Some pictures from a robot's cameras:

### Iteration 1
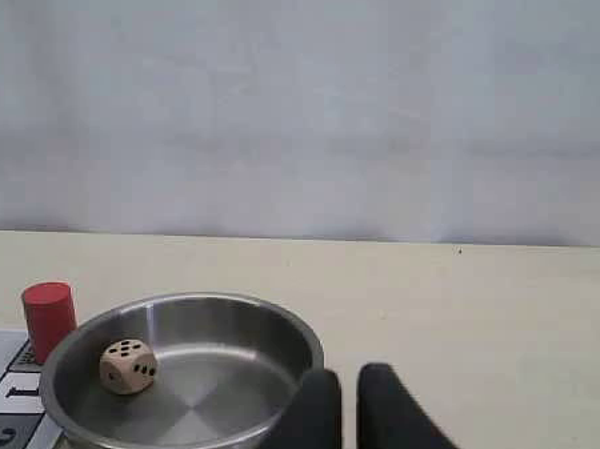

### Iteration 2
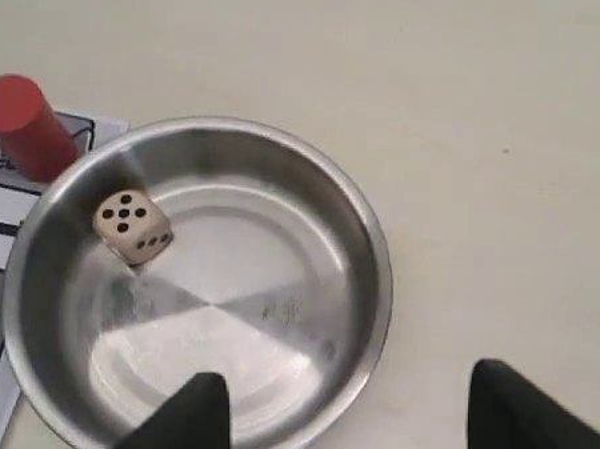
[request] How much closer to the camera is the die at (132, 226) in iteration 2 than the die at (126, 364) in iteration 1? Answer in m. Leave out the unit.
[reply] 0.125
